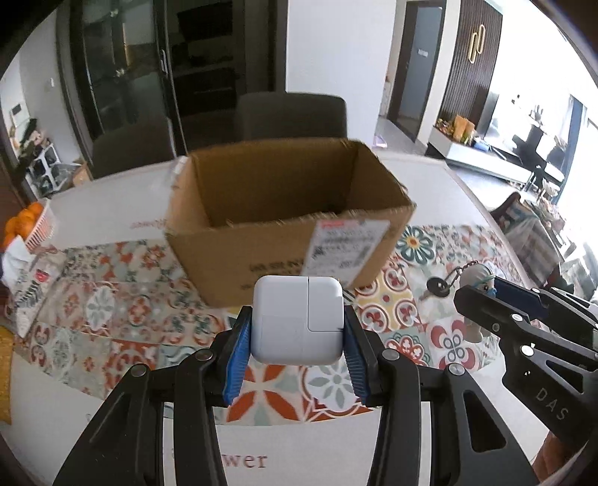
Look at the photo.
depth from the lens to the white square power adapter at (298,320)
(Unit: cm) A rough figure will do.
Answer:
10 centimetres
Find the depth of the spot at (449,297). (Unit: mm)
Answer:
310 millimetres
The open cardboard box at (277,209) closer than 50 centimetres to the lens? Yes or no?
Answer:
yes
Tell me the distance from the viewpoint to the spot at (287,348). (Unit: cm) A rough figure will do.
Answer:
10 centimetres
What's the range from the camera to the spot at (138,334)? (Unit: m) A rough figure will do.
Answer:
0.26 metres
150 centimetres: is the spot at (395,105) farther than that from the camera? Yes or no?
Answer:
yes
